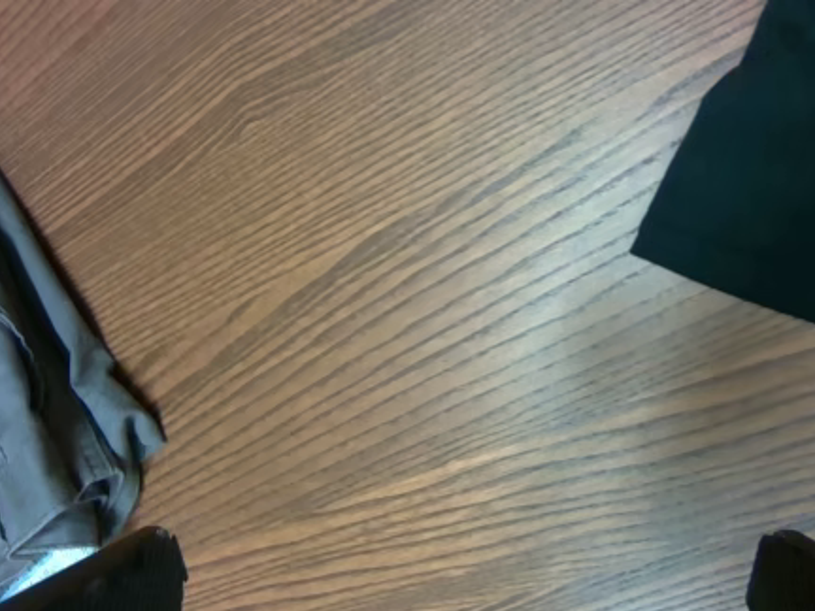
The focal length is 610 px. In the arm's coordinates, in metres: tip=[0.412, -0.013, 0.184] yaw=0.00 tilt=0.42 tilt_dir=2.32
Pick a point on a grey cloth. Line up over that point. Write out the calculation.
Grey cloth: pixel (12, 436)
Spot straight below the gripper: (591, 362)
Error right in the picture ≈ -0.350 m
Error up in the picture ≈ -0.064 m
Picture right, in the arm's axes = (cos(yaw), sin(yaw)) = (cos(0.00), sin(0.00)) = (1.000, 0.000)
Picture up, in the arm's axes = (-sin(yaw), cos(yaw)) = (0.000, 1.000)
Move = error right × picture right + error up × picture up = -0.350 × (1.000, 0.000) + (-0.064) × (0.000, 1.000) = (-0.350, -0.064) m
Goal = tip + move = (0.412, -0.013) + (-0.350, -0.064) = (0.062, -0.077) m
Distance to move = √((-0.350)² + (-0.064)²) = 0.356 m
Lined up before moving (within 0.02 m)? 0.356 ≥ 0.02, so no
